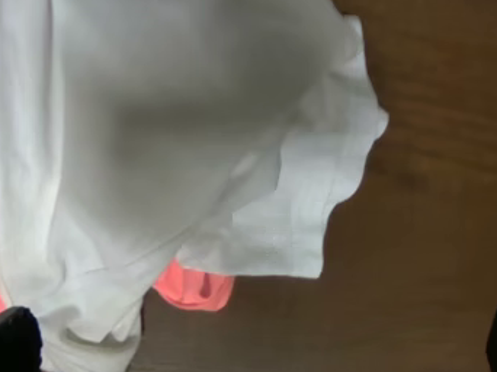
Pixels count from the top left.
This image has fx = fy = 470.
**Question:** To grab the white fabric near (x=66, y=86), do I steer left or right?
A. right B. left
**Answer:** B

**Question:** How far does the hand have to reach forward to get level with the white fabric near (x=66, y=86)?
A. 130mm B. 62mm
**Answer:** A

